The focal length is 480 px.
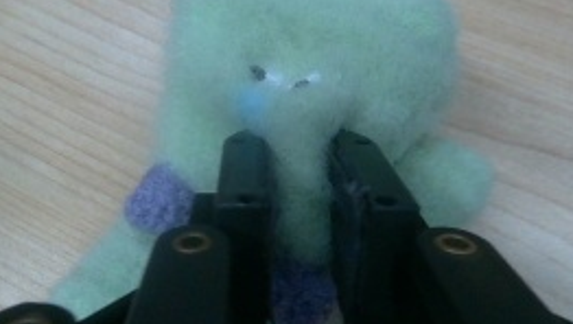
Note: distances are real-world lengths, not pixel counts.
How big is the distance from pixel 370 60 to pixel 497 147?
0.239 ft

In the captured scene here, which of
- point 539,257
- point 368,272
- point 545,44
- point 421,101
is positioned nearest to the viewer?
point 368,272

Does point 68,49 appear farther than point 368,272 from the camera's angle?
Yes

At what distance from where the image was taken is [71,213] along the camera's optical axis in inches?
5.60

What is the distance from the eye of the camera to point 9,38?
16.5 centimetres

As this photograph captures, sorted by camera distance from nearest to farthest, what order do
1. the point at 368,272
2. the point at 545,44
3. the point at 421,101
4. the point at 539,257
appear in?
1. the point at 368,272
2. the point at 421,101
3. the point at 539,257
4. the point at 545,44

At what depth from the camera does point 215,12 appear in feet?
0.29

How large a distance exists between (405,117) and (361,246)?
0.03 m

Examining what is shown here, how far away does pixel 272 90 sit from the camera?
0.283ft

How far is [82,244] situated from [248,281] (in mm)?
87

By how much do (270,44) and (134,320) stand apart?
56 mm

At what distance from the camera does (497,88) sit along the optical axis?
151 millimetres

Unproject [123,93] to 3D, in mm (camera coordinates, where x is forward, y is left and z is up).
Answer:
(156, 55, 23)

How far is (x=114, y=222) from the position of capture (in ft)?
0.46

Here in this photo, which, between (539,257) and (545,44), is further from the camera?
(545,44)

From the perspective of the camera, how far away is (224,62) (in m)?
0.09

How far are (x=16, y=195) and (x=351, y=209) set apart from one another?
0.12 m

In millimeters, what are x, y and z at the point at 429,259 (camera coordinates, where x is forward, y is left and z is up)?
(68, -20, -13)

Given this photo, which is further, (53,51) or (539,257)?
(53,51)

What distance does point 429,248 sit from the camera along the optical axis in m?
0.07

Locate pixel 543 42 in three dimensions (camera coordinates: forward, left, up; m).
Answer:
(0.156, -0.081, 0.038)

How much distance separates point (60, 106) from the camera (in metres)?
0.15

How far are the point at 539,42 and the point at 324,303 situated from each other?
118 mm
